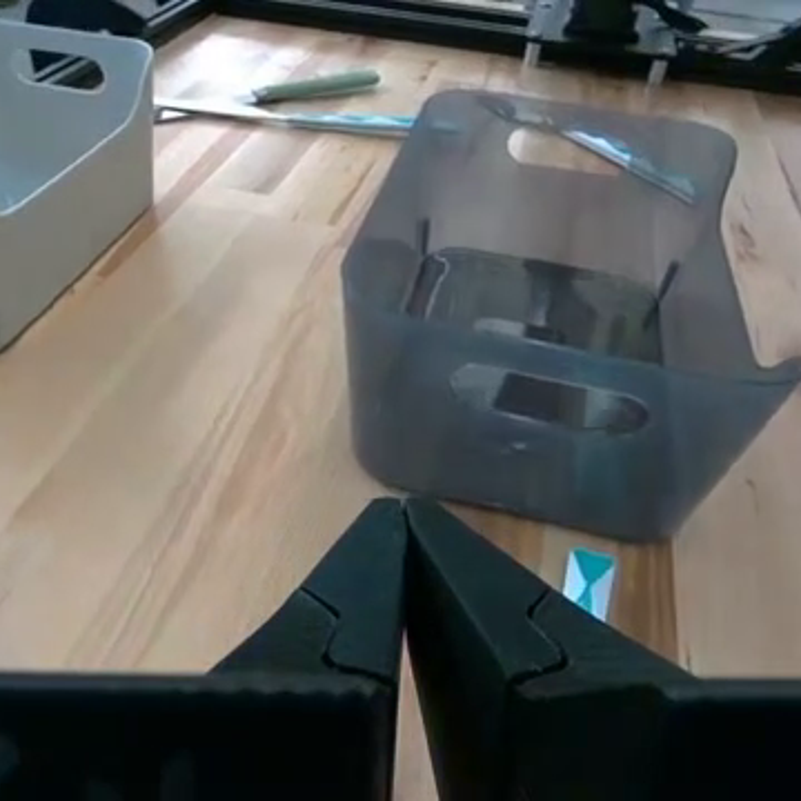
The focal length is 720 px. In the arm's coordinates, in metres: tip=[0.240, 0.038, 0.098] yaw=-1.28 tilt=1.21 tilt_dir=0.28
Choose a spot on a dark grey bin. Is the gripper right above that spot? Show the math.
Dark grey bin: pixel (564, 392)
Going straight down, the gripper lands: below the image
Gap right in the image ≈ 0.056 m
Gap up in the image ≈ 0.092 m
Image right, in the arm's axes = (cos(yaw), sin(yaw)) = (cos(-1.28), sin(-1.28)) = (0.287, -0.958)
Image up, in the arm's axes = (-sin(yaw), cos(yaw)) = (0.958, 0.287)
Move = gap right × image right + gap up × image up = 0.056 × (0.287, -0.958) + 0.092 × (0.958, 0.287) = (0.104, -0.027) m
Target = tip + move = (0.240, 0.038) + (0.104, -0.027) = (0.344, 0.011) m
Distance to move = √(0.104² + (-0.027)²) = 0.107 m
Lined up (within 0.02 m)? 0.107 ≥ 0.02, so no
